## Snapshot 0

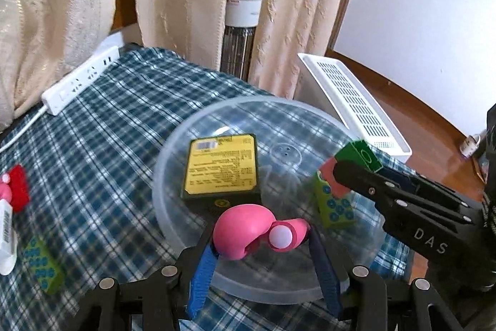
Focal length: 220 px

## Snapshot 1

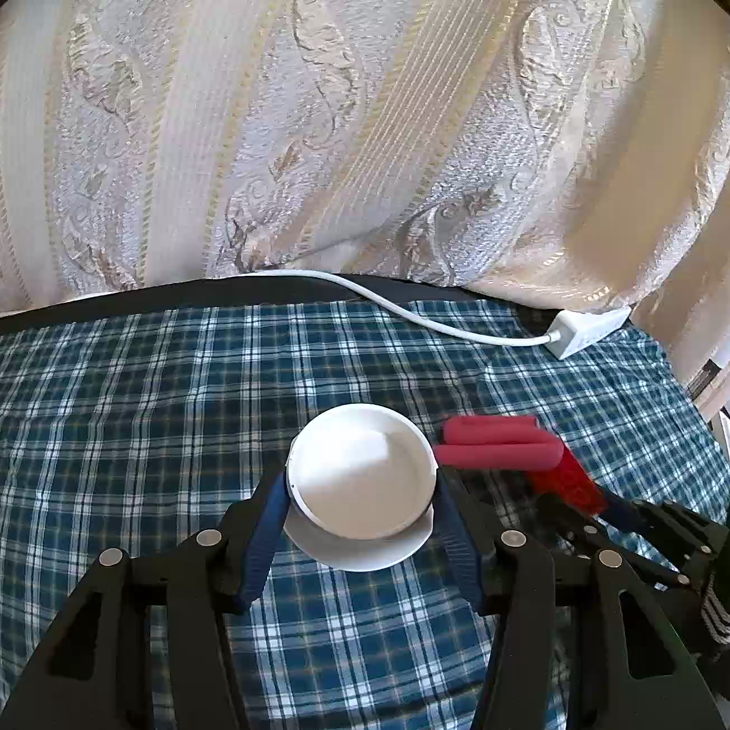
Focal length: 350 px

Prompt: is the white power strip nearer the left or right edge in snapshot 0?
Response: Left.

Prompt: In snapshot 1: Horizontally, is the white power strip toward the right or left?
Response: Right.

